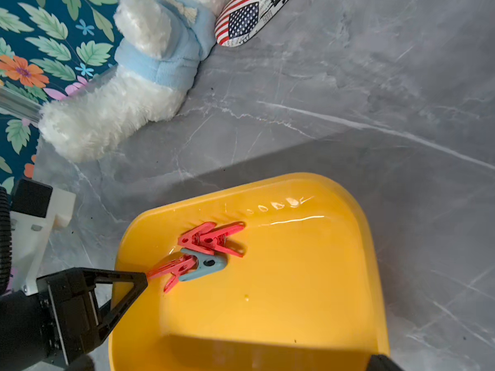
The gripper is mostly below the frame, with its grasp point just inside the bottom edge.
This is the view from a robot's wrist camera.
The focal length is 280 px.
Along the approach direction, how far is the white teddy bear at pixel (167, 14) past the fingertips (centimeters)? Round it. 26 centimeters.
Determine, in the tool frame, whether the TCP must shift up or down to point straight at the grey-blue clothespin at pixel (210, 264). Down.
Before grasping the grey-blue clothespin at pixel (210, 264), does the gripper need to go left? Yes.
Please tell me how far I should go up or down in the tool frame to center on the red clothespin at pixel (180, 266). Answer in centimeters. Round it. 9 centimeters down.
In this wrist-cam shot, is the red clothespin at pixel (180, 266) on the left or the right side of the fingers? Left.
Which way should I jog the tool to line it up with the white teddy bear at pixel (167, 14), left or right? Left.
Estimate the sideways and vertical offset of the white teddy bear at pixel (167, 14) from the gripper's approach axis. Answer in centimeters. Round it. 6 centimeters left; 13 centimeters up.
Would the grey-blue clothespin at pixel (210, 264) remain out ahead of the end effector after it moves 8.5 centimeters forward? Yes.
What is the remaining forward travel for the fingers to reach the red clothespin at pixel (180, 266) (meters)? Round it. 0.18 meters.
